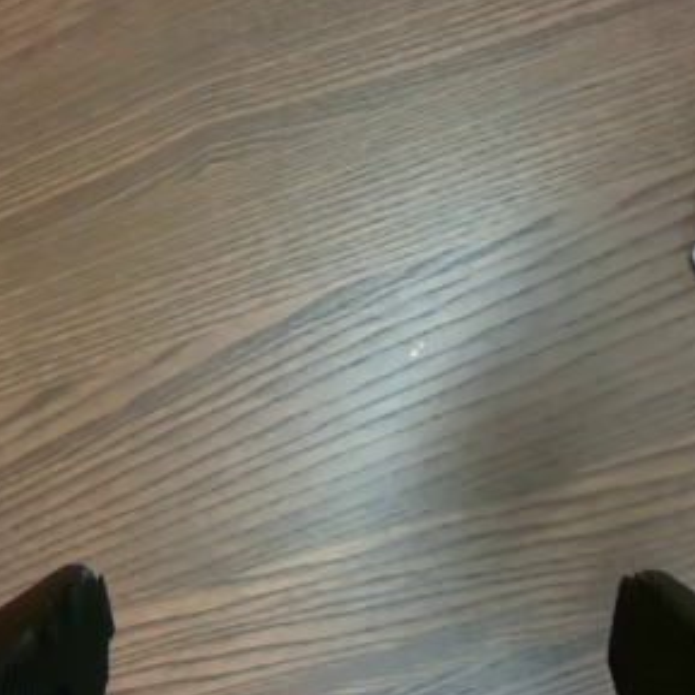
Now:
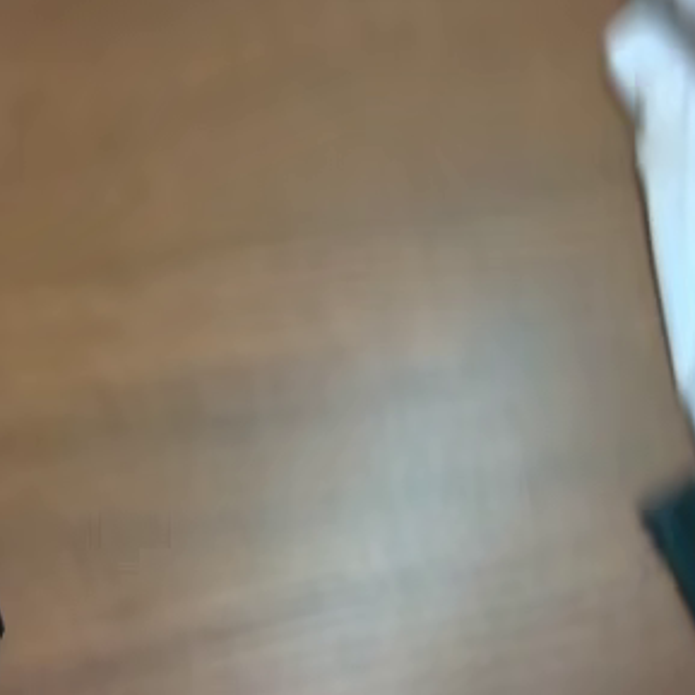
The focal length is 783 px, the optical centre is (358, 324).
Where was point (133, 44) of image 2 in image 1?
[119, 268]
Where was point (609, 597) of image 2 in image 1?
out of view
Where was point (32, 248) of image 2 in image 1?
[90, 541]
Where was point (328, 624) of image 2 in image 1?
out of view
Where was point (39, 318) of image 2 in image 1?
[126, 620]
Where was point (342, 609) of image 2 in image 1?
out of view
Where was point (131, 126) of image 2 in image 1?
[151, 377]
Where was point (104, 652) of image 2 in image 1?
out of view
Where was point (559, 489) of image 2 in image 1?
out of view
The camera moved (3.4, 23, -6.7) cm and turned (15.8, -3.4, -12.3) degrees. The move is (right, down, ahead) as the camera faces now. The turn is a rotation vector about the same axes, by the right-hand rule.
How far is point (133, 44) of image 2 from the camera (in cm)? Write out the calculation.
Match in image 1: (119, 268)
Lens distortion: small
Corrected for the turn = (119, 268) rotated by (-15.8, 3.4, 12.3) degrees = (161, 439)
Shift in y = 439 - 44 = 395 px
Pixels from centre = 439 - 324 = 115 px
Depth = (focal length × move down - pixels from centre × move ahead) / shift = (783 × 23 - 115 × (-6.7)) / 395 = (18009 - (-770.5)) / 395 = 18779.5 / 395 = 47.5 cm
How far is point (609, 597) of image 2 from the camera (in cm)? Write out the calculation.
Match in image 1: out of view, so can't triangulate
Depth by eye ≈ 32.7 cm
